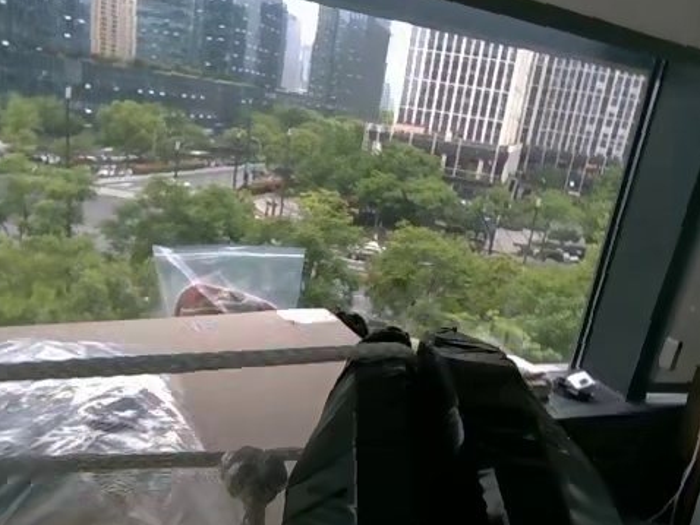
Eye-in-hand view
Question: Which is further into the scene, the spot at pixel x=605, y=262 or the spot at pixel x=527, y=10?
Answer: The spot at pixel x=605, y=262.

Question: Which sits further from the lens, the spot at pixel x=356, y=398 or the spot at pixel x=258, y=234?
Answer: The spot at pixel x=258, y=234.

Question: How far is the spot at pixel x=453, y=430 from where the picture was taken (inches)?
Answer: Roughly 2.6 inches.

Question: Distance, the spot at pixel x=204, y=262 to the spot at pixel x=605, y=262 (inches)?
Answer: Roughly 30.6 inches.

